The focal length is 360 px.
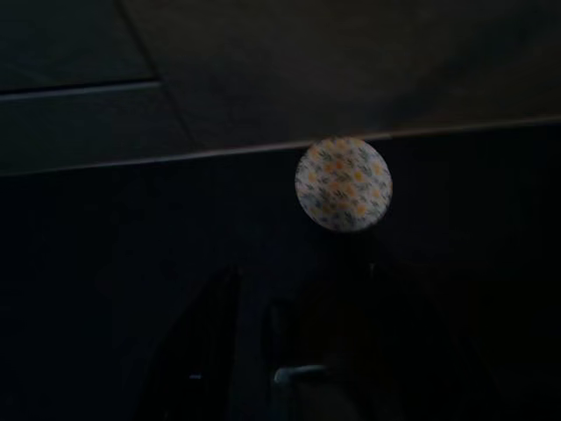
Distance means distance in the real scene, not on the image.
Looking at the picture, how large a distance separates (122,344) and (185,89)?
504 millimetres

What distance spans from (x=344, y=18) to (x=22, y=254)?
2.282 feet

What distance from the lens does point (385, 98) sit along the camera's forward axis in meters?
0.479

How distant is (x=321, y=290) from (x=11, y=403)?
59.3 cm

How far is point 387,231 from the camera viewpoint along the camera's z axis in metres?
0.695

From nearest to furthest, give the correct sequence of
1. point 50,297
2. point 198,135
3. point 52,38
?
1. point 52,38
2. point 198,135
3. point 50,297

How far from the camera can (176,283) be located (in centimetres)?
66.2

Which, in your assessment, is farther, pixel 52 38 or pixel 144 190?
pixel 144 190

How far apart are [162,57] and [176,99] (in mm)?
88

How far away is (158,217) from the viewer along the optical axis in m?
0.671

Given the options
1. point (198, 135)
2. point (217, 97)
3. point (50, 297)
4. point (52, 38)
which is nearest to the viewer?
point (52, 38)

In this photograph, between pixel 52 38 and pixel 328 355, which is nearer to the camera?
pixel 52 38

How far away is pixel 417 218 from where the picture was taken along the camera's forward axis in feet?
2.301

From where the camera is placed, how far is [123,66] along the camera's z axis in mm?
321

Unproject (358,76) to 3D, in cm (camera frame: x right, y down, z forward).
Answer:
(8.1, -14.9, 40.5)

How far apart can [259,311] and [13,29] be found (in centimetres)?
54.4

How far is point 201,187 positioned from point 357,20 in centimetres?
45.6

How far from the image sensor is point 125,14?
10.15 inches

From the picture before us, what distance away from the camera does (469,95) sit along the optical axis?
50.8cm

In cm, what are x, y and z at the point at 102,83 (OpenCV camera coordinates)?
(-18.3, -12.2, 34.8)

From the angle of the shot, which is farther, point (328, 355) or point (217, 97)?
point (328, 355)

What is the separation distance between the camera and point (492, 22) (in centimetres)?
33.0

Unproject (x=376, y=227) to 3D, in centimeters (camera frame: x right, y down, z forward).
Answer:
(17.5, 4.0, 69.4)
